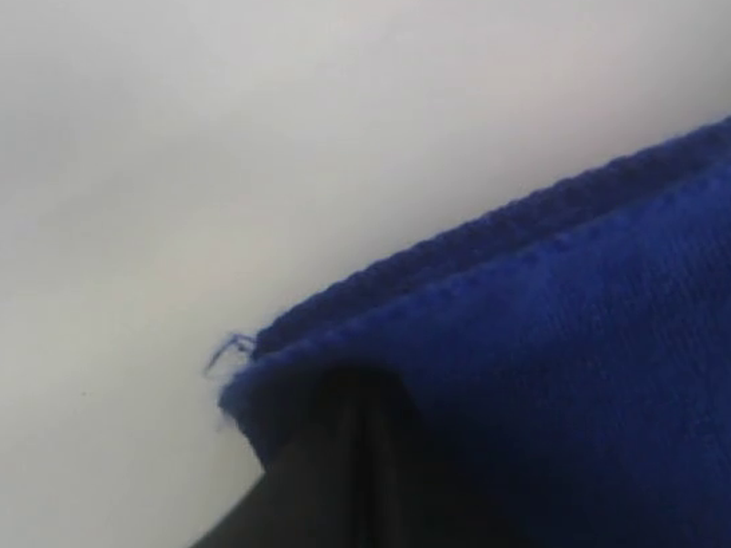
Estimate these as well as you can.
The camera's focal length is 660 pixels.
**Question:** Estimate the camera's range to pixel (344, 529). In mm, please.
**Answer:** 73 mm

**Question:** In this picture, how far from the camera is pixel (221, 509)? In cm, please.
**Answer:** 13.8 cm

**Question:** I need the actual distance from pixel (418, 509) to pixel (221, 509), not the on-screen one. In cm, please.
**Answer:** 7.4 cm

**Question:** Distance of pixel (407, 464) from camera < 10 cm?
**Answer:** Yes

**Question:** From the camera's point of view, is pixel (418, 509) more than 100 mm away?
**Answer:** No

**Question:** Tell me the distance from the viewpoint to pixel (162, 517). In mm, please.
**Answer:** 143 mm

